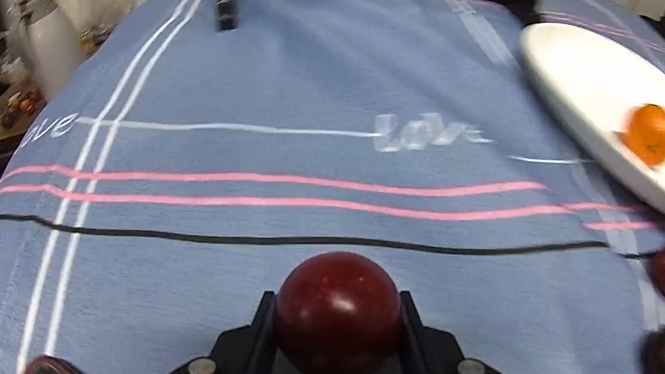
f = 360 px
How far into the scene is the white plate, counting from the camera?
26.0 cm

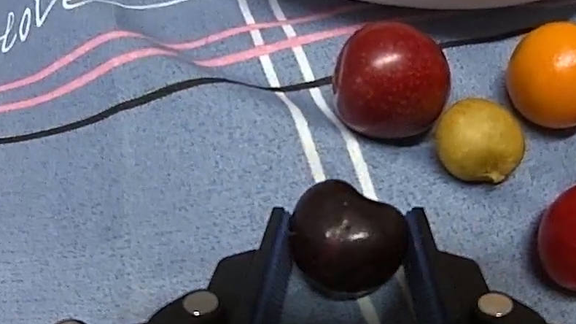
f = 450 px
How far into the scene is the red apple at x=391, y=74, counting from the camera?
12.8 cm

